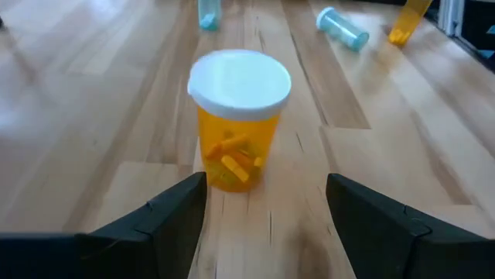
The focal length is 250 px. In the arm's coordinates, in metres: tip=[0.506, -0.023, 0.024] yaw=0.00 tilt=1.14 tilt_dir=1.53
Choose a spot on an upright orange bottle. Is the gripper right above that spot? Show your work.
Upright orange bottle: at (236, 116)
Spot straight below the gripper: (262, 224)
Error right in the image ≈ -0.018 m
Error up in the image ≈ 0.013 m
Image right, in the arm's axes = (cos(yaw), sin(yaw)) = (cos(0.00), sin(0.00)) = (1.000, 0.000)
Image up, in the arm's axes = (-sin(yaw), cos(yaw)) = (0.000, 1.000)
Move = error right × image right + error up × image up = -0.018 × (1.000, 0.000) + 0.013 × (0.000, 1.000) = (-0.018, 0.013) m
New position = tip + move = (0.506, -0.023) + (-0.018, 0.013) = (0.488, -0.010) m
Distance to move = √((-0.018)² + 0.013²) = 0.022 m
Lined up (within 0.02 m)? 0.022 ≥ 0.02, so no
